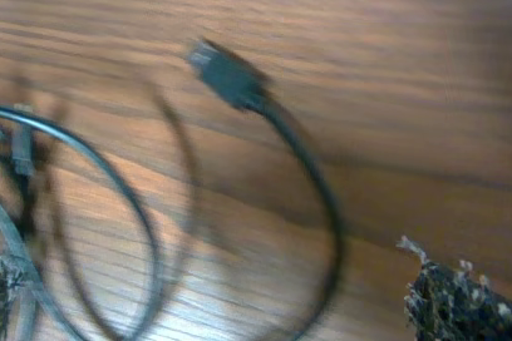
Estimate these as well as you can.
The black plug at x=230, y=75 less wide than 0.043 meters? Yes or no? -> yes
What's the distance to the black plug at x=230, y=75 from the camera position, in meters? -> About 0.174 meters.
